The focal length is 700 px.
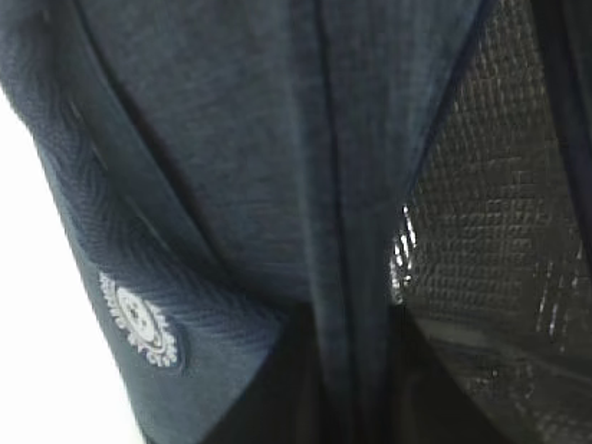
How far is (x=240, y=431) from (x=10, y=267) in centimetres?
24.5

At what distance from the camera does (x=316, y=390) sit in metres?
0.096

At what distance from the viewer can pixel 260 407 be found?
0.088 meters

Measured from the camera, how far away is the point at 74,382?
315 millimetres

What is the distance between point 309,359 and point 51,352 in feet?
0.782

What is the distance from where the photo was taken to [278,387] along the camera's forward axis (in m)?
0.093

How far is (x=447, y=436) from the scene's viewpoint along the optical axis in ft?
0.267

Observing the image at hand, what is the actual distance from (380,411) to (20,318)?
0.245 m

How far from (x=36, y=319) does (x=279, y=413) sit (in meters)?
0.245

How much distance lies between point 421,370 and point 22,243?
0.243 metres

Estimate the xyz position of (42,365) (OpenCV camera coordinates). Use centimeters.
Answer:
(-10.6, 6.0, 31.2)

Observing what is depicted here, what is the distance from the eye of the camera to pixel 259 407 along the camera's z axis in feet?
0.290

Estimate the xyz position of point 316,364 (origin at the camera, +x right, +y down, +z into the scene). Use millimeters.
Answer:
(3, 20, 101)

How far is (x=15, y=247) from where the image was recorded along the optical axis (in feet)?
0.988

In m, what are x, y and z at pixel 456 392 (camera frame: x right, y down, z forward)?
(0.020, 0.022, 0.091)

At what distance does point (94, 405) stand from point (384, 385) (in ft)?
0.817

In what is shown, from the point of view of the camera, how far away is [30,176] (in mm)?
296

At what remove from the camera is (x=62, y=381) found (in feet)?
1.031
